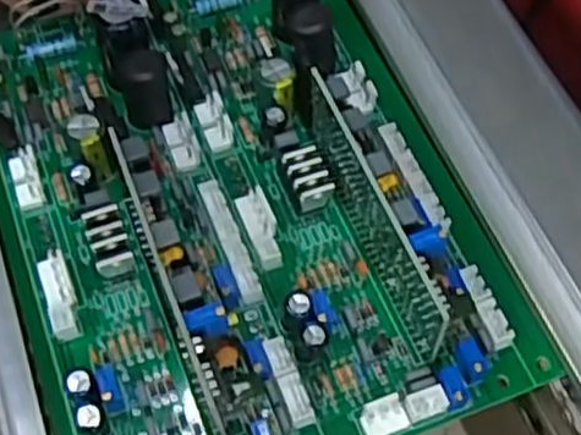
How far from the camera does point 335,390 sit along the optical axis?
226mm

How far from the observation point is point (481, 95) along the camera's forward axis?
0.877 feet

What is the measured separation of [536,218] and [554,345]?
3.7 cm

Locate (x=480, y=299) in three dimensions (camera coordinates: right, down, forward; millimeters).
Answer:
(54, 24, 236)

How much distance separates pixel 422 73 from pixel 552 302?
8.8cm

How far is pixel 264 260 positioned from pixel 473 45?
103 mm

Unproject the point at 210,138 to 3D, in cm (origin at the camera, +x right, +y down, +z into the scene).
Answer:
(-2.5, -2.5, 26.6)

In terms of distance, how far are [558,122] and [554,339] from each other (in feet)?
0.228

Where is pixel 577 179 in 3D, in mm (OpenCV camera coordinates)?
(86, -12, 247)

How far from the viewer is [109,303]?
0.237 metres

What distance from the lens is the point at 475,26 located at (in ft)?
0.919

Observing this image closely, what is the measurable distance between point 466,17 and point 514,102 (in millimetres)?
37

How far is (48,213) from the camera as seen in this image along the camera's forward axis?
251 mm

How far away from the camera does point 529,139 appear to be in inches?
10.12

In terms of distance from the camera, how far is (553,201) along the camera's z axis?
24.4cm

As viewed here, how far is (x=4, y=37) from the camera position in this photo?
28.2 centimetres

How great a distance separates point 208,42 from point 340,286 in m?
0.101

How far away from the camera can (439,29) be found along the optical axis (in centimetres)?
28.0
